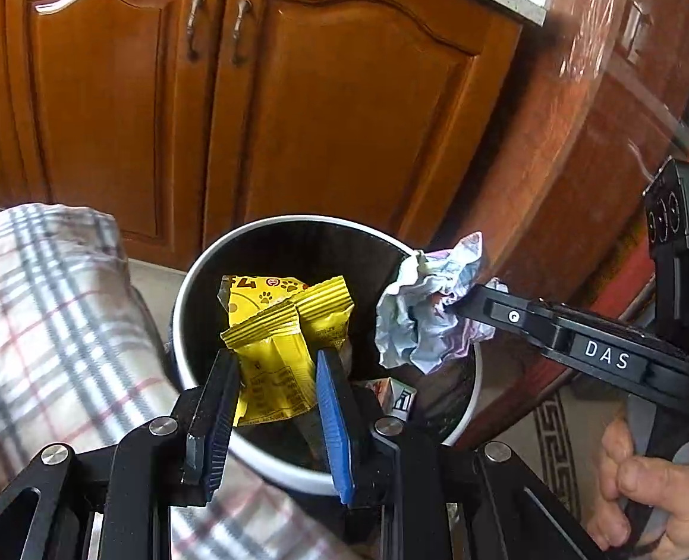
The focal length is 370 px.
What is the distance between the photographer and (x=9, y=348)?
0.15 metres

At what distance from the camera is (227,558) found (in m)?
0.13

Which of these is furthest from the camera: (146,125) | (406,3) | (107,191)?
(107,191)

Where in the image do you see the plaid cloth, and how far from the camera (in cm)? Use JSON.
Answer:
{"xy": [13, 303], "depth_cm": 16.2}

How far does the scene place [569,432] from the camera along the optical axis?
0.84 meters

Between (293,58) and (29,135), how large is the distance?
0.57 meters

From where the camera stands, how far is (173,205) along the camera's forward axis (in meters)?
0.65

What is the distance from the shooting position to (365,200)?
661mm

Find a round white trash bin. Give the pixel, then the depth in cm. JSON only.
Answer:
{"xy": [197, 284], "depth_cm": 21.5}

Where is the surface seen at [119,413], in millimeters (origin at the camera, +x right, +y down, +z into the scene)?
(-109, 69, 150)

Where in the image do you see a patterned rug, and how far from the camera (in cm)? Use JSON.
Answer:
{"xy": [554, 446], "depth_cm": 79.6}

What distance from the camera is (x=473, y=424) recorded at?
0.50 m

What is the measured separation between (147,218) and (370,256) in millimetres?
571

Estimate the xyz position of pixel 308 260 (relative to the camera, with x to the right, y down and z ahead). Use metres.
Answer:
(-0.030, -0.016, 0.307)

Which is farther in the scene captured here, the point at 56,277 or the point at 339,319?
the point at 56,277

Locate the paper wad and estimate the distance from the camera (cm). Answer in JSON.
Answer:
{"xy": [422, 315], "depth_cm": 18.8}

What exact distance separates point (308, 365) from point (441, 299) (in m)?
0.09

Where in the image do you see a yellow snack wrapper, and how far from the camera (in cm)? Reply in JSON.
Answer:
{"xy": [280, 344], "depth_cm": 12.4}

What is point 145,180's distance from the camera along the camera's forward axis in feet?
2.00

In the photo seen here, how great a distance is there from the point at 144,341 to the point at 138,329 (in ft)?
0.04

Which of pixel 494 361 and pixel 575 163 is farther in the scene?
pixel 494 361

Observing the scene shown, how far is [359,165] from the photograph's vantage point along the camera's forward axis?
1.999ft
